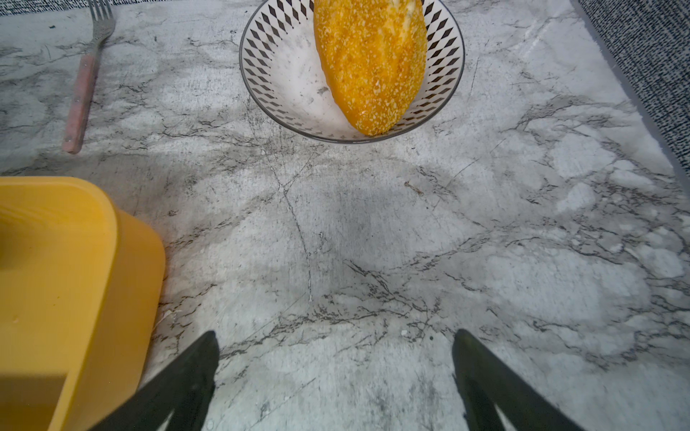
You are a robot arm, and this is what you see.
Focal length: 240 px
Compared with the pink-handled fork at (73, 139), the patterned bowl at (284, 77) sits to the right in the photo.
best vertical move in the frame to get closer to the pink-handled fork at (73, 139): up
